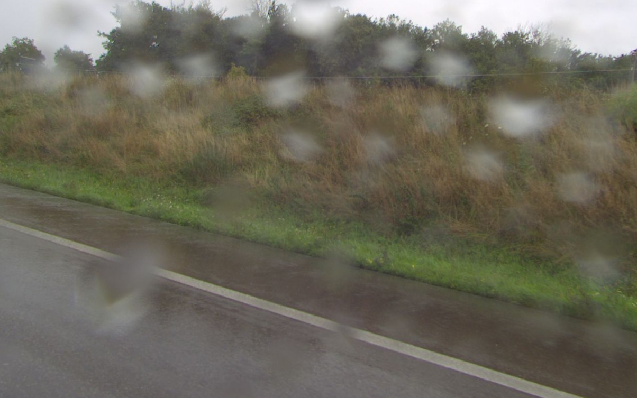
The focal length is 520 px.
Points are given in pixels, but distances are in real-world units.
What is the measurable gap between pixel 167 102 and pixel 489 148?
14237 mm

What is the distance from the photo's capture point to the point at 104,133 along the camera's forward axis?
20.9m

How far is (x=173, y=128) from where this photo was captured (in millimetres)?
19971

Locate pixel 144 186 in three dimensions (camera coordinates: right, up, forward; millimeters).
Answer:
(-5372, 371, 16179)

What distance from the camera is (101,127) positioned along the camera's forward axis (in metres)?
20.7

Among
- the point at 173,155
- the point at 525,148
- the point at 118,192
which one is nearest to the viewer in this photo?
the point at 525,148

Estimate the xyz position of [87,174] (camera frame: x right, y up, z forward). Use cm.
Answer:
(-800, 83, 1810)

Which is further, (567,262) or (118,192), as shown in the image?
(118,192)

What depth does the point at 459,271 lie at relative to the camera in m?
9.00

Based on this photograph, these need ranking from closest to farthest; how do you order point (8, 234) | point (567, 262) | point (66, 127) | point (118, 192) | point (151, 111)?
point (8, 234), point (567, 262), point (118, 192), point (151, 111), point (66, 127)

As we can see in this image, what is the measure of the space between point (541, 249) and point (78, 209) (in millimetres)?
11365

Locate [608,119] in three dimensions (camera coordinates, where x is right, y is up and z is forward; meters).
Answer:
(8.09, 2.15, 14.44)

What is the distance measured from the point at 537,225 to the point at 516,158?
242cm

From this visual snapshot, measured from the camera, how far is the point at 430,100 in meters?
17.9

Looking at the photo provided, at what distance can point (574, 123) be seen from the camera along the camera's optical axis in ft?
46.4

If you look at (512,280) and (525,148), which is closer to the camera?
(512,280)

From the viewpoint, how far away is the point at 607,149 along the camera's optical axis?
40.3 feet

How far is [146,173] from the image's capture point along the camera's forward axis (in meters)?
17.5

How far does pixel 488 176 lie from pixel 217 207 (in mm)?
7099

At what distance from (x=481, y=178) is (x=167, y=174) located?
32.9 feet

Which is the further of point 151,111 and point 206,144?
point 151,111

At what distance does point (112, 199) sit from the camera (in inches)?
517

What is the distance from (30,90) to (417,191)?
23990 mm
